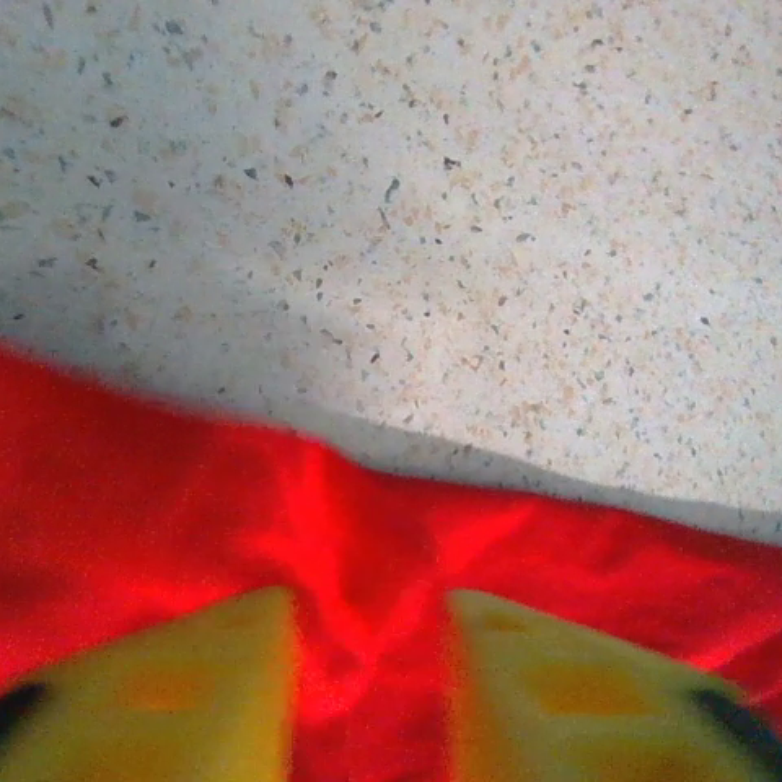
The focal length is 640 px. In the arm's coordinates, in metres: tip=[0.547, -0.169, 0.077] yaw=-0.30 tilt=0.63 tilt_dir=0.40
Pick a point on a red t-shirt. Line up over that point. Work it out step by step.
Red t-shirt: pixel (49, 505)
Spot straight below the gripper: (258, 533)
Gap right in the picture ≈ -0.040 m
Gap up in the picture ≈ 0.010 m
Picture right, in the arm's axes = (cos(yaw), sin(yaw)) = (cos(-0.30), sin(-0.30)) = (0.955, -0.296)
Picture up, in the arm's axes = (-sin(yaw), cos(yaw)) = (0.296, 0.955)
Move = gap right × picture right + gap up × picture up = -0.040 × (0.955, -0.296) + 0.010 × (0.296, 0.955) = (-0.035, 0.021) m
Goal = tip + move = (0.547, -0.169) + (-0.035, 0.021) = (0.512, -0.148) m
Length of the move = √((-0.035)² + 0.021²) = 0.041 m
Lined up before the move (within 0.02 m)? 0.041 ≥ 0.02, so no
